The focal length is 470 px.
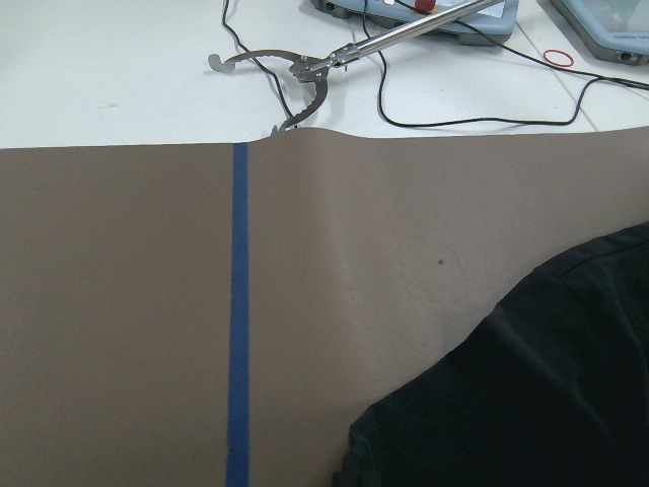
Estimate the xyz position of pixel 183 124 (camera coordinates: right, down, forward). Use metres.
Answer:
(-0.155, -0.133, 0.513)

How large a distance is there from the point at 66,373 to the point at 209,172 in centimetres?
15.3

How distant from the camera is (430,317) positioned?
264mm

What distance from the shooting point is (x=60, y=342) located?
24.2 cm

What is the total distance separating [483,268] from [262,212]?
142mm

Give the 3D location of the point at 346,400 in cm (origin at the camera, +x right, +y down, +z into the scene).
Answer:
(1.0, 7.6, 23.1)

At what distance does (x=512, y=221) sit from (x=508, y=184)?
0.04 metres

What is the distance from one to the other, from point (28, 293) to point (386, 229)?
20.9cm

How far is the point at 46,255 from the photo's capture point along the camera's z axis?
0.27m

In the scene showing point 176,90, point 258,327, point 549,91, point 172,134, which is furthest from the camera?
point 549,91

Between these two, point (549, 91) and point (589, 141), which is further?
point (549, 91)

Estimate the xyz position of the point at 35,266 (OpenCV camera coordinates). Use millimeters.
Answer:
(-165, 11, 269)

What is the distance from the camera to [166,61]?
588 millimetres

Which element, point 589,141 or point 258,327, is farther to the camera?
point 589,141

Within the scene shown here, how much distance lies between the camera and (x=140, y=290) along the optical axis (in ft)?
0.86

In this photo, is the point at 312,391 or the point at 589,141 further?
the point at 589,141

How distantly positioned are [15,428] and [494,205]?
0.30 metres

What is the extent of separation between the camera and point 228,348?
0.803ft

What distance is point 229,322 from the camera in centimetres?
25.4

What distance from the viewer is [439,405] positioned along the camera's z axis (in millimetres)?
231

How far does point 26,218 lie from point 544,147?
363 millimetres

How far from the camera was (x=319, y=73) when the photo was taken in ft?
1.80

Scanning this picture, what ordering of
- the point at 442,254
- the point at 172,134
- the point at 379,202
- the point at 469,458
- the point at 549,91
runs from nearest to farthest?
the point at 469,458, the point at 442,254, the point at 379,202, the point at 172,134, the point at 549,91
